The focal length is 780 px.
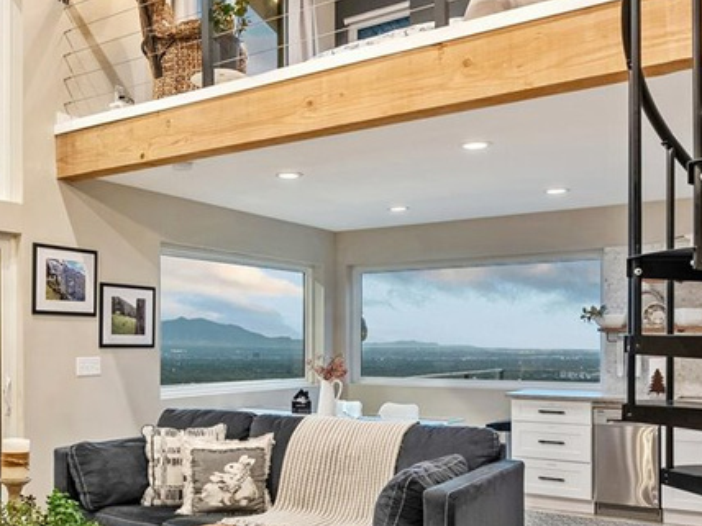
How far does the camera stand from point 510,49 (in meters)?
3.46

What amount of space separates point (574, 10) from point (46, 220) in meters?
3.15

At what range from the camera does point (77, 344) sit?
480cm

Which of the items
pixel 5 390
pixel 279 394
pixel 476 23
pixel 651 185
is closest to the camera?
pixel 476 23

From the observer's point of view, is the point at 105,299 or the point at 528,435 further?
the point at 528,435

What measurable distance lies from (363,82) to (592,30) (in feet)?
3.29

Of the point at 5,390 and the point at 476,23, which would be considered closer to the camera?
the point at 476,23

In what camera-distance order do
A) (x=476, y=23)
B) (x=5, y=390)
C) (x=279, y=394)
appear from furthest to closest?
1. (x=279, y=394)
2. (x=5, y=390)
3. (x=476, y=23)

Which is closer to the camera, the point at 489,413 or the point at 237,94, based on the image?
the point at 237,94

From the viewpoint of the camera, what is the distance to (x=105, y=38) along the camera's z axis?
5.29m

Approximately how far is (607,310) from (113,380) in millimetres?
3786

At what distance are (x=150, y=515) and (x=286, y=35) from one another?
508cm

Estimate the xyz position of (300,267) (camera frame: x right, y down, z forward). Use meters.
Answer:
(-0.50, 0.07, 7.41)

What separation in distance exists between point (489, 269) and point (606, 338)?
4.12ft

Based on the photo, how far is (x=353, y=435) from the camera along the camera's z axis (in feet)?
12.6

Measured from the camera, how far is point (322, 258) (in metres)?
7.62

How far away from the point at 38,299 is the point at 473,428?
8.83 ft

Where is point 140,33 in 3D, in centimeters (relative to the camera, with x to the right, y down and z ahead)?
(-150, -159, 550)

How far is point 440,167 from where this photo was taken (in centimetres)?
507

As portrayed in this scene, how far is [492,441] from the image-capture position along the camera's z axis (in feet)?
11.8

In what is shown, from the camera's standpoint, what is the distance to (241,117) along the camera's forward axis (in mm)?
4105

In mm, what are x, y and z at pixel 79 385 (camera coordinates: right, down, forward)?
(-1762, 795, 4787)

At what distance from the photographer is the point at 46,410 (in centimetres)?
452
